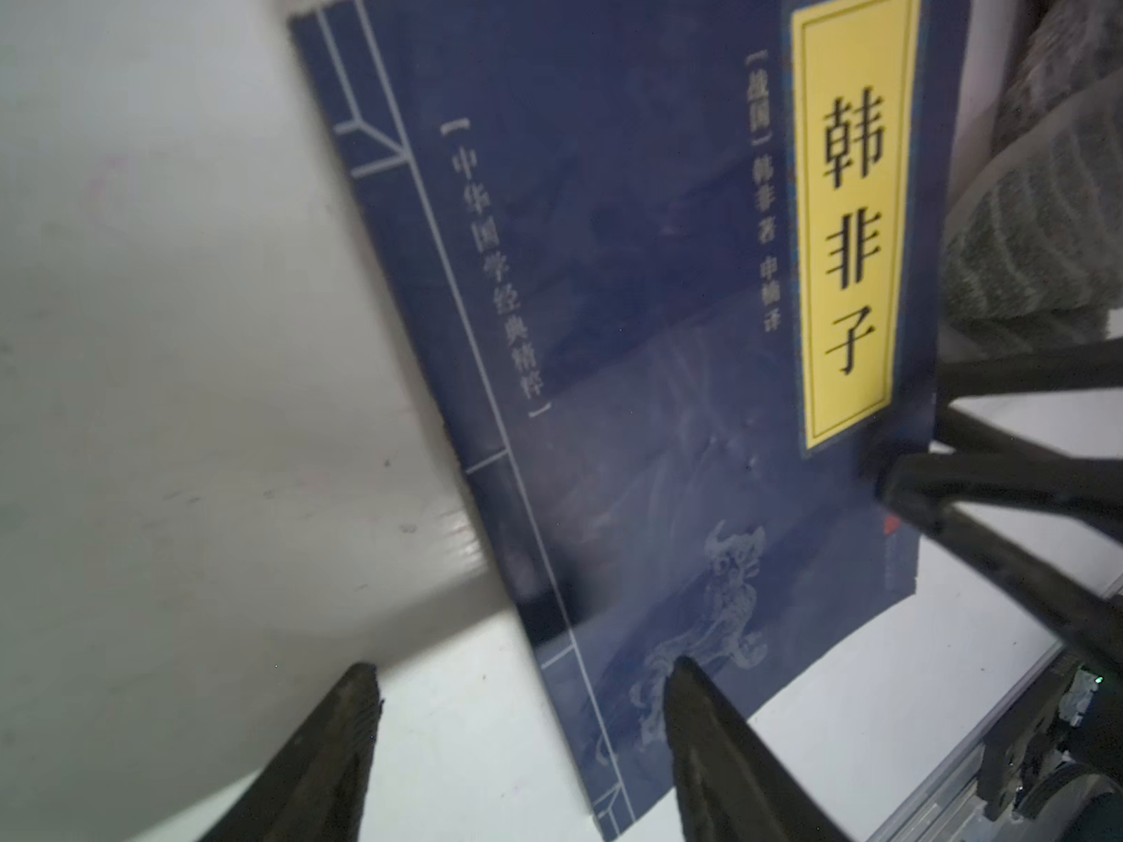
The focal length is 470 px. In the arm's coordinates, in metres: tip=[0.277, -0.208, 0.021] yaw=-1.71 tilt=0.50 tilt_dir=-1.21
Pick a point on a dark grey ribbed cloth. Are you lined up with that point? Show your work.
Dark grey ribbed cloth: at (1060, 219)
Where the gripper would land: (496, 634)
Error right in the image ≈ 0.188 m
Error up in the image ≈ 0.093 m
Image right, in the arm's axes = (cos(yaw), sin(yaw)) = (cos(-1.71), sin(-1.71)) = (-0.139, -0.990)
Image up, in the arm's axes = (-sin(yaw), cos(yaw)) = (0.990, -0.139)
Move = error right × image right + error up × image up = 0.188 × (-0.139, -0.990) + 0.093 × (0.990, -0.139) = (0.066, -0.199) m
New position = tip + move = (0.277, -0.208) + (0.066, -0.199) = (0.343, -0.407) m
Distance to move = √(0.066² + (-0.199)²) = 0.210 m
Lined up (within 0.02 m)? 0.210 ≥ 0.02, so no
